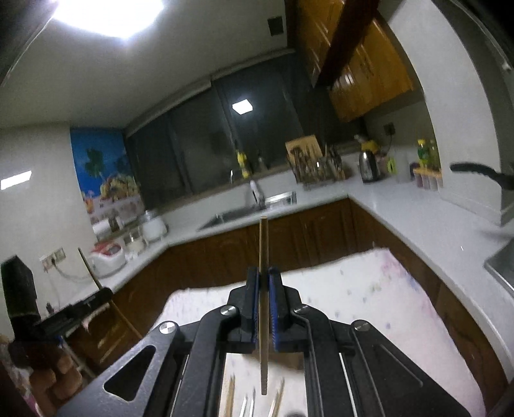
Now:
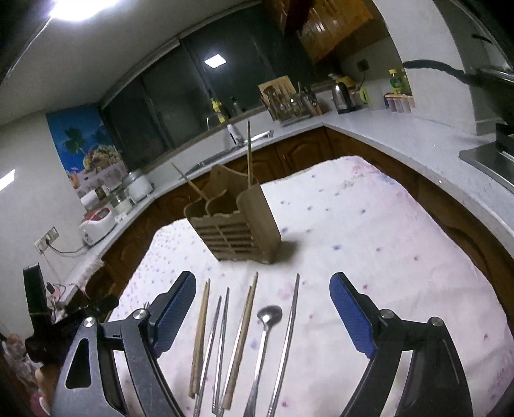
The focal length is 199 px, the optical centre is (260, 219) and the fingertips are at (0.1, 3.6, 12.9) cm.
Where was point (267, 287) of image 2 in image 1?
[294, 396]
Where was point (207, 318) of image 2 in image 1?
[233, 413]
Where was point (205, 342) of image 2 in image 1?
out of view
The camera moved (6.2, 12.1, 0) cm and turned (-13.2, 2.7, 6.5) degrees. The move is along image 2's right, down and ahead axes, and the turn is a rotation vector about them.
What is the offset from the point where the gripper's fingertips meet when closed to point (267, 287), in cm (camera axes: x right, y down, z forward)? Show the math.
In image 1: (294, 396)
Lens distortion: too large to triangulate
Estimated depth ≈ 29.3 cm
Right of the camera ≈ 1.1 cm
Down from the camera ≈ 10.4 cm
Offset = (right, down, depth) − fingertips = (1.1, 10.4, 29.3) − (0.1, 3.6, 12.9) = (1.0, 6.8, 16.4) cm
Between the fingers? no
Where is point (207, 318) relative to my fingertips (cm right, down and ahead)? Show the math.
In image 1: (233, 413)
Lens distortion: too large to triangulate
Estimated depth ≈ 28.4 cm
Right of the camera ≈ -8.6 cm
Down from the camera ≈ 15.9 cm
Offset = (right, down, depth) − fingertips = (-8.6, 15.9, 28.4) − (0.1, 3.6, 12.9) = (-8.7, 12.3, 15.5) cm
Between the fingers? no
